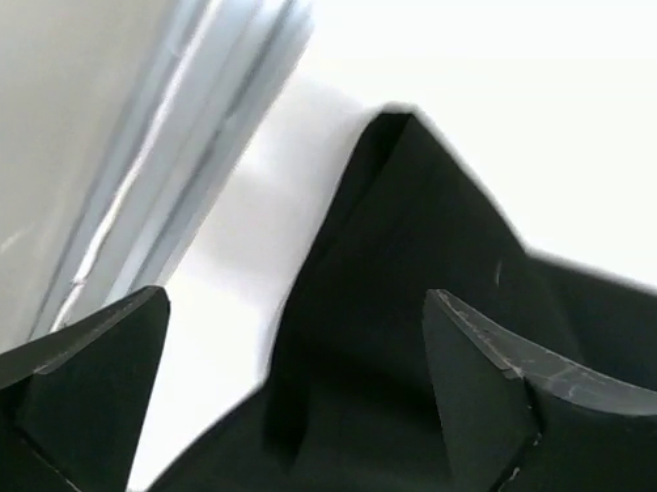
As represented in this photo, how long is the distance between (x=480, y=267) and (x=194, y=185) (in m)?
0.129

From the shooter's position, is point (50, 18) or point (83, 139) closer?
point (50, 18)

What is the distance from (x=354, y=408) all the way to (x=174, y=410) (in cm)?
10.4

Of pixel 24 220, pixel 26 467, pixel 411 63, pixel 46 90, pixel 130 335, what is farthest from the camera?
pixel 24 220

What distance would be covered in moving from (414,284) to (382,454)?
0.108 metres

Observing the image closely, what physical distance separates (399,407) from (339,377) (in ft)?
0.110

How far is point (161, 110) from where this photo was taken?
227 millimetres

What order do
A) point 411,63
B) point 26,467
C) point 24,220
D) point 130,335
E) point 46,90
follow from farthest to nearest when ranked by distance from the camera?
1. point 24,220
2. point 46,90
3. point 411,63
4. point 130,335
5. point 26,467

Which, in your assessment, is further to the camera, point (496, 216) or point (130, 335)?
point (496, 216)

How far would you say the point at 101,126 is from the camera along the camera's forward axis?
0.764 feet

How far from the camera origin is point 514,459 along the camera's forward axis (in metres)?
0.082

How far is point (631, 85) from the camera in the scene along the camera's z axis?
17.3cm

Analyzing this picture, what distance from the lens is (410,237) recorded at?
0.213 metres

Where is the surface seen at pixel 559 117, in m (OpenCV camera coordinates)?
(0.081, -0.045, 0.182)

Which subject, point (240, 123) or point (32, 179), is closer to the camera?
point (240, 123)

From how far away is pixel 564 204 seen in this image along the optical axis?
7.71 inches

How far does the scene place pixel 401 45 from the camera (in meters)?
0.180

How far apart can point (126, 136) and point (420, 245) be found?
143mm

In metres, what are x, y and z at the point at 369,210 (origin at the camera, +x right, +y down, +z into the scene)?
(0.017, -0.015, 0.211)

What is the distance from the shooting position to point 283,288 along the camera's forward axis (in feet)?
0.776

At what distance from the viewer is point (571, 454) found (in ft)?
0.211

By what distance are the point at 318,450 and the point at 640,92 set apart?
0.224 m

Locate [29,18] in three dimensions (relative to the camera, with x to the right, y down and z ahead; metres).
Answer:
(-0.123, -0.093, 0.204)
